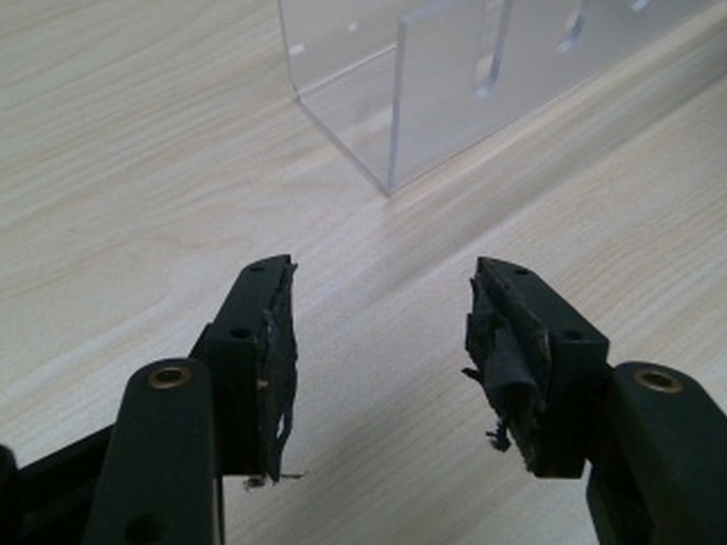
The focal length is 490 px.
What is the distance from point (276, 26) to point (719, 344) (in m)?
0.218

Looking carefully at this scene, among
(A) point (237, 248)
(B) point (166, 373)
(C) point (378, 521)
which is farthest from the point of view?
(A) point (237, 248)

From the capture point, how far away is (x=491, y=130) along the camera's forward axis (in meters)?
0.192

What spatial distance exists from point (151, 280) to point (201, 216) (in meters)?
0.030

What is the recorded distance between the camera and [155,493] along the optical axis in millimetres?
51

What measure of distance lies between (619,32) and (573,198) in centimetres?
8.0

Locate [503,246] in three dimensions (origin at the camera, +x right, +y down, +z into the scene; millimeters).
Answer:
(47, -9, 168)

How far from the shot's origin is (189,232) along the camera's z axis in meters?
0.174

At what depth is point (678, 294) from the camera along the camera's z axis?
160mm

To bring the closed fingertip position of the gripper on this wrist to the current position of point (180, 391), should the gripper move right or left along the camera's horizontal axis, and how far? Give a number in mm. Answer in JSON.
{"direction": "left", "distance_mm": 30}

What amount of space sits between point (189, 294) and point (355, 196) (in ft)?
0.223

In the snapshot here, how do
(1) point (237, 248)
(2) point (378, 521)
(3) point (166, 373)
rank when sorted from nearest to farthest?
(3) point (166, 373) < (2) point (378, 521) < (1) point (237, 248)

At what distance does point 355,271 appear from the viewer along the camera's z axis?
164mm

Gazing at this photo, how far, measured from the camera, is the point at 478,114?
18.0cm

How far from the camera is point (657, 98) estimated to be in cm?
20.5

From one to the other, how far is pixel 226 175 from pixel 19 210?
0.259 ft

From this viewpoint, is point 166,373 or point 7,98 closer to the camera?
point 166,373

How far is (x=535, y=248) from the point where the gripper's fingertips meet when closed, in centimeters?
7.7

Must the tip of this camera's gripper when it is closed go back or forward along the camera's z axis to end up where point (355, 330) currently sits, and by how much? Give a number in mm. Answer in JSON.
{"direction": "forward", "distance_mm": 41}

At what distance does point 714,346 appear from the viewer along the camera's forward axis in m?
0.150

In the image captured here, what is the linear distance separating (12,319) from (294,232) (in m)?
0.098

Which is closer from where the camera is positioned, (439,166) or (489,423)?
(489,423)

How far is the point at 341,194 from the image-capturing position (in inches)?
7.16

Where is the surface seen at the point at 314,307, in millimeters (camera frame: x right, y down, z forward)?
(-16, 11, 157)

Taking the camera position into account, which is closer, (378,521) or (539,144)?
(378,521)

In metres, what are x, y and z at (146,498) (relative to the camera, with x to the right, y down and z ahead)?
(-0.023, 0.024, 0.050)

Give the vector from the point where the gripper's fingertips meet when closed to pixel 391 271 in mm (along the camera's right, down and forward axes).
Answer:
(4, -8, 50)
